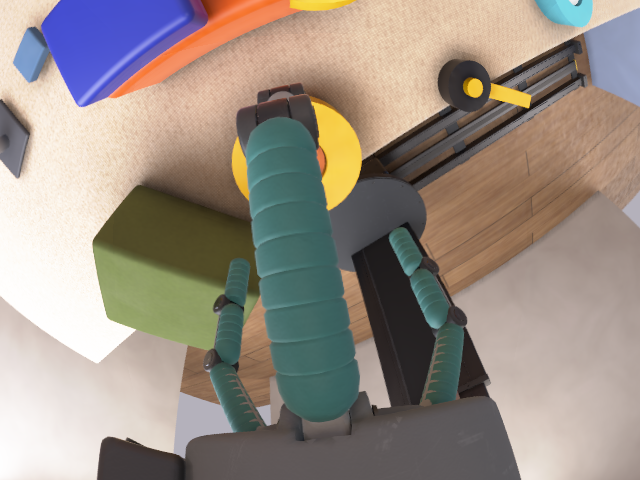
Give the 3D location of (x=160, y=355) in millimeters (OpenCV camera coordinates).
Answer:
(-1088, 788, 1447)

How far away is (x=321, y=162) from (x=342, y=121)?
0.045 meters

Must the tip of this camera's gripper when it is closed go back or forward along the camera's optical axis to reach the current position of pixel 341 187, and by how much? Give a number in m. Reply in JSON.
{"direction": "forward", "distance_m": 0.078}

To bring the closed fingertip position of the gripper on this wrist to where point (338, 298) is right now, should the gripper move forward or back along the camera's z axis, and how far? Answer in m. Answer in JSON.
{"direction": "back", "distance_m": 0.129}

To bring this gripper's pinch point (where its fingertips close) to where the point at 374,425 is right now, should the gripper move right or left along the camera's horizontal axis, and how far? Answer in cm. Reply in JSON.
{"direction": "right", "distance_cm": 1.6}

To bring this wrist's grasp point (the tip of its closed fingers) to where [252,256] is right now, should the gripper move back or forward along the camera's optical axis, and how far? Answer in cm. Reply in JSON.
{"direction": "forward", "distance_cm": 8.7}

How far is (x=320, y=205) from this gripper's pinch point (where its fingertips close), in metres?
0.127

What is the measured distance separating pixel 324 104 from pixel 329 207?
103 mm

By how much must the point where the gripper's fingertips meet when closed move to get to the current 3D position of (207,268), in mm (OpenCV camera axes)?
(-95, 45, 47)

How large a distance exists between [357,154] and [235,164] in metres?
0.112

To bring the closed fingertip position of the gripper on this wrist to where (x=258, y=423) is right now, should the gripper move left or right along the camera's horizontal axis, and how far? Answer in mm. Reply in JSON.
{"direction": "left", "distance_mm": 20}

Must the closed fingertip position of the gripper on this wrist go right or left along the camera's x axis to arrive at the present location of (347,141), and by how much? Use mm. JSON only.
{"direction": "right", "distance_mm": 31}

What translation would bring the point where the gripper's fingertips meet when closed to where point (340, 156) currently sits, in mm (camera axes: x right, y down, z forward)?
(25, -56, 57)

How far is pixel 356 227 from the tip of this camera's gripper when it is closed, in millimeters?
771

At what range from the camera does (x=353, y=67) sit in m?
0.208

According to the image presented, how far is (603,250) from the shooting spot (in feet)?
3.511

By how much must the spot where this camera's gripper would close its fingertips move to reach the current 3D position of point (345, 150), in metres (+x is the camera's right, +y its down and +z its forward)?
(0.030, -0.061, 0.053)

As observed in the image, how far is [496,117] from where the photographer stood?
2.958 ft

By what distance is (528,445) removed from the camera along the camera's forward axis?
81.1 centimetres

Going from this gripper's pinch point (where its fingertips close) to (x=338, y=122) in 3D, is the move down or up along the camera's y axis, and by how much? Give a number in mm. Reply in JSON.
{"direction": "up", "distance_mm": 81}
